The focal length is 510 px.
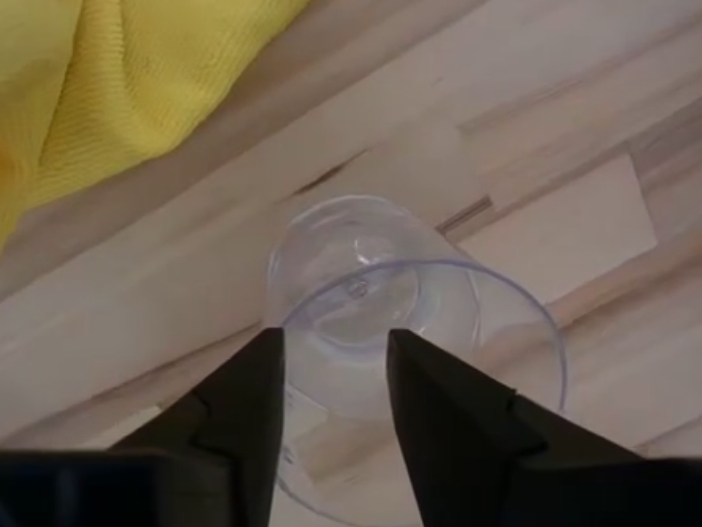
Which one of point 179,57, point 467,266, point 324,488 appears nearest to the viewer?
point 179,57

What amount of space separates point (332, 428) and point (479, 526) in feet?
0.509

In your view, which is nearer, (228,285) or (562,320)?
(228,285)

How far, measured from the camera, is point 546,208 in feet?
0.660

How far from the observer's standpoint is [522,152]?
192 mm

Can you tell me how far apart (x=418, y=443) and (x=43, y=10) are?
0.127 meters

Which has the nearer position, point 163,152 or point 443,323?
point 163,152

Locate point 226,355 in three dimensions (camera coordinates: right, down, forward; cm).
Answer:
(-5.0, 3.6, 19.9)

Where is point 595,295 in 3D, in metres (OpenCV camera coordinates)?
(0.098, 0.013, 0.218)

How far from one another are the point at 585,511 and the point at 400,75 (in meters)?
0.152

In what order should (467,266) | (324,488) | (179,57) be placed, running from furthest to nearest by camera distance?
1. (324,488)
2. (467,266)
3. (179,57)

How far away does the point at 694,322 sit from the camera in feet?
0.756

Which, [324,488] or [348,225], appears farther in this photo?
[324,488]

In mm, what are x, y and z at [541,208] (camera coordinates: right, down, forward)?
(71, -21, 201)

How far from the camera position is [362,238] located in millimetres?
188

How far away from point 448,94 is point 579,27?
4.8 cm

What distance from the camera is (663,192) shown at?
0.207 meters

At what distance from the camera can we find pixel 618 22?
0.598 ft

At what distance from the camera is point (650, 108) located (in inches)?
7.67

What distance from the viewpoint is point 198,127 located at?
16.8 cm

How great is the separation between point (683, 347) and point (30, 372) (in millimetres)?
272

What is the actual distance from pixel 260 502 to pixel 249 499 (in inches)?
0.40

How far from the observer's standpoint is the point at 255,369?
0.081m
